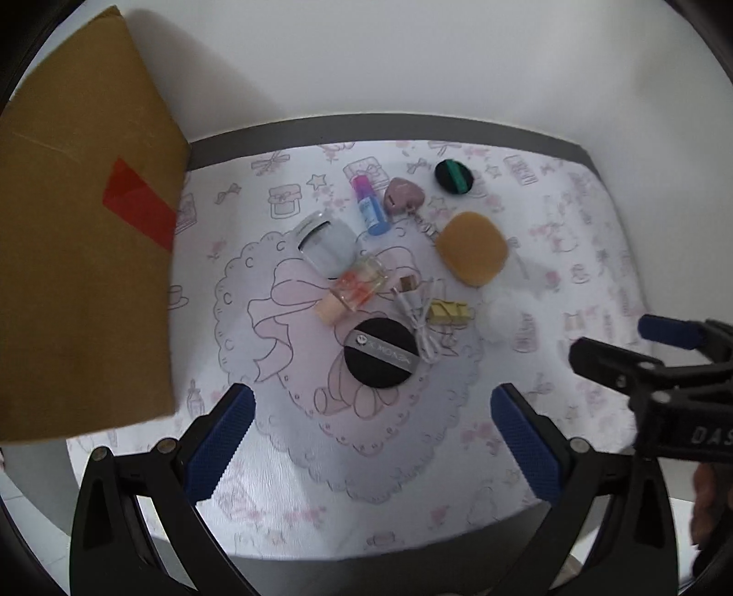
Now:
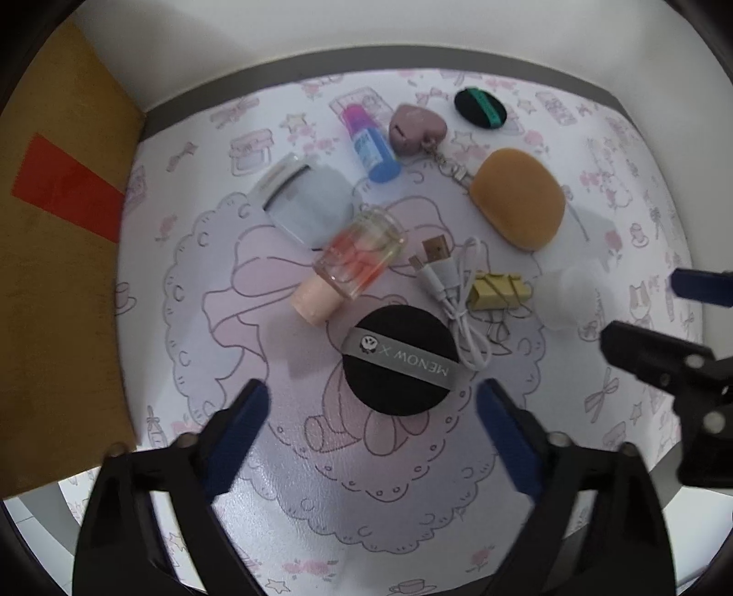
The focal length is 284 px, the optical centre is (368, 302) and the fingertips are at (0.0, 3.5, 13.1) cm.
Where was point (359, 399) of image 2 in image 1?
[353, 376]
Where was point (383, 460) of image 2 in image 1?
[366, 422]
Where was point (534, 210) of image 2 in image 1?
[480, 259]
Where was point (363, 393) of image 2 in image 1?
[356, 372]
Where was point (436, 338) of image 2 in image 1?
[404, 339]
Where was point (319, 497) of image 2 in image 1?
[318, 449]
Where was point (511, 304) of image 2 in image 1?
[456, 321]
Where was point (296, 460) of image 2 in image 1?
[306, 419]
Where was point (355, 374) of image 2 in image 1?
[351, 359]
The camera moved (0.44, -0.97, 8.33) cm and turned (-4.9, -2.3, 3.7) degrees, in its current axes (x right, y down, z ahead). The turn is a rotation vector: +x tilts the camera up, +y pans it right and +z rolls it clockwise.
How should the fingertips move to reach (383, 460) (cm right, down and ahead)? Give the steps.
Same point in image 1: (366, 422)
Lens distortion: too large to triangulate
Depth ≈ 13.8 cm
Right of the camera ≈ 0.8 cm
Down from the camera ≈ 8.6 cm
From the fingertips = (right, down, depth) - fingertips = (0.8, 8.6, 13.8) - (0.0, 3.5, 13.1) = (0.8, 5.1, 0.7) cm
Is that point where the fingertips would close? no
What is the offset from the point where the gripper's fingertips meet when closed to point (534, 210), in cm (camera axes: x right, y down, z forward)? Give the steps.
Same point in image 1: (480, 259)
Lens distortion: too large to triangulate
Depth ≈ 14.1 cm
Right of the camera ≈ 9.9 cm
Down from the camera ≈ -5.5 cm
From the fingertips = (right, down, depth) - fingertips = (9.9, -5.5, 14.1) - (0.0, 3.5, 13.1) = (9.9, -9.0, 1.0) cm
Is that point where the fingertips would close? no
